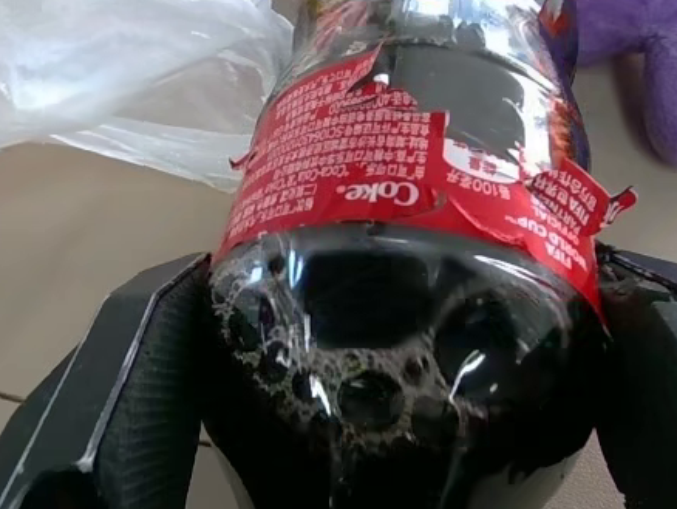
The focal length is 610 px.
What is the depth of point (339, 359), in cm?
6.9
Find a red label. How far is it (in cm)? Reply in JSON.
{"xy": [339, 153], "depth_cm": 8.1}
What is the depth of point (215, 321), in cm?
7.8
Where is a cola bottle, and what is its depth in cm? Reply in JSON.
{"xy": [405, 362], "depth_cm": 6.8}
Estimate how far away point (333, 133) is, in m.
0.084
